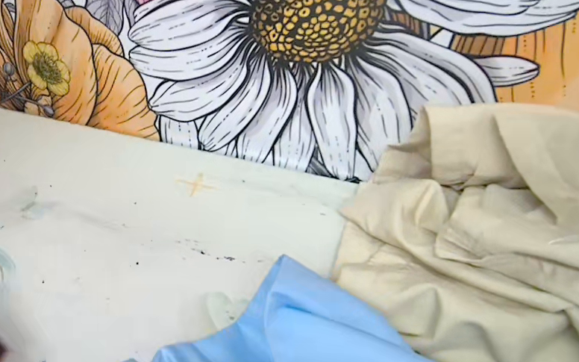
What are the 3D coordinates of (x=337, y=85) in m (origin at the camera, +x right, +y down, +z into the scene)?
(0.035, -0.076, 0.465)

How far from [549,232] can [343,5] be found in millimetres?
208

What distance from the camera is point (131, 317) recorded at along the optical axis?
329 millimetres

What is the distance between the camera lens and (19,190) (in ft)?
1.346

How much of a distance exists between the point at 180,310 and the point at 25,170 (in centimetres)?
21.9

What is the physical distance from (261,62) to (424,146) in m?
0.148

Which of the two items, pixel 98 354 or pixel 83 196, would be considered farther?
pixel 83 196

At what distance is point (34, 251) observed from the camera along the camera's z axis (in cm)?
35.8

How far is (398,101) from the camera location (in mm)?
464

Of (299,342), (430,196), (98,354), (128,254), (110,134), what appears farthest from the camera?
(110,134)

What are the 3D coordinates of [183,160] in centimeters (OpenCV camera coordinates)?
(-10.3, -1.8, 47.6)

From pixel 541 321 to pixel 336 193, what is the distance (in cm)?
17.6

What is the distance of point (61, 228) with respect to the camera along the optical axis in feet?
1.252

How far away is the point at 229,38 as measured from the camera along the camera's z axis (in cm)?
45.8

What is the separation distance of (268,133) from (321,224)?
11.2 cm

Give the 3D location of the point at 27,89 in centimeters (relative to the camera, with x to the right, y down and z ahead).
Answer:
(-30.4, -10.1, 53.1)

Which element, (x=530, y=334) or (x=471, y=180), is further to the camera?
(x=471, y=180)

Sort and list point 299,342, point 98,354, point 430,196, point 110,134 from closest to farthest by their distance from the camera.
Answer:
point 299,342 → point 98,354 → point 430,196 → point 110,134

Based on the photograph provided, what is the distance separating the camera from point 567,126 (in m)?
0.384

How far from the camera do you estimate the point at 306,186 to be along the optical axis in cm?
46.9

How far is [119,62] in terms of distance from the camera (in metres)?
0.490

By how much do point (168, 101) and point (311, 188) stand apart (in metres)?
0.166

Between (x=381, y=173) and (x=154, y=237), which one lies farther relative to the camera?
(x=381, y=173)
